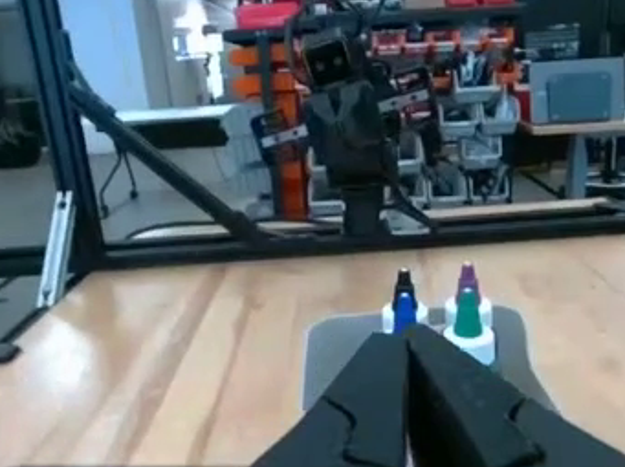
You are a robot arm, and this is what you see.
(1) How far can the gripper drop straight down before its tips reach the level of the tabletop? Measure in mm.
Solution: The tips are 205 mm up.
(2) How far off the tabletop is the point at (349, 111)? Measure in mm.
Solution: It's 191 mm up.
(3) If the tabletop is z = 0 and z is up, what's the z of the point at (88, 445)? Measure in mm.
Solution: It's 0 mm up.
